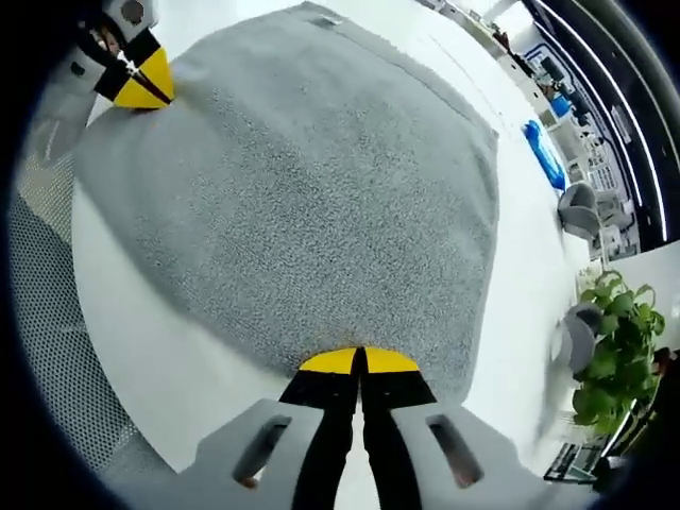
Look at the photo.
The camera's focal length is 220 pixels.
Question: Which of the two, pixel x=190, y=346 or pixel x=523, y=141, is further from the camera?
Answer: pixel x=523, y=141

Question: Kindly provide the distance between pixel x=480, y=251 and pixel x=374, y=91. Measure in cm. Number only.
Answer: 17.6

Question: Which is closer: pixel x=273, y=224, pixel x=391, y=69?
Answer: pixel x=273, y=224

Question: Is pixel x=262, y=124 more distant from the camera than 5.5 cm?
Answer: Yep.

